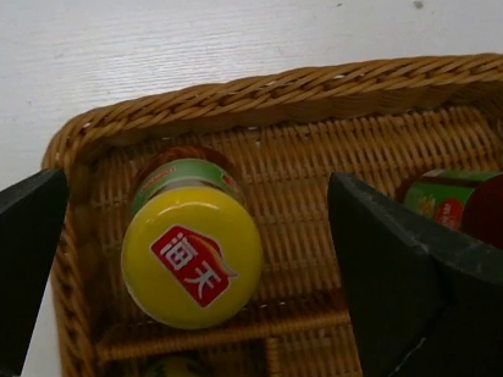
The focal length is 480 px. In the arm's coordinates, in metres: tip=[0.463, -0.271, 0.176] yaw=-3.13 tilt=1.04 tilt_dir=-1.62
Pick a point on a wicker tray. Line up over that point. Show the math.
Wicker tray: pixel (385, 122)
Going straight down, the gripper lands at: (191, 184)
Error right in the image ≈ 0.130 m
Error up in the image ≈ 0.044 m
Image right, in the arm's axes = (cos(yaw), sin(yaw)) = (cos(-3.13), sin(-3.13)) = (-1.000, -0.012)
Image up, in the arm's axes = (-sin(yaw), cos(yaw)) = (0.012, -1.000)
Move = error right × image right + error up × image up = 0.130 × (-1.000, -0.012) + 0.044 × (0.012, -1.000) = (-0.129, -0.046) m
Goal = tip + move = (0.463, -0.271) + (-0.129, -0.046) = (0.334, -0.317) m
Distance to move = √((-0.129)² + (-0.046)²) = 0.137 m
Lined up already (within 0.02 m)? 0.137 ≥ 0.02, so no
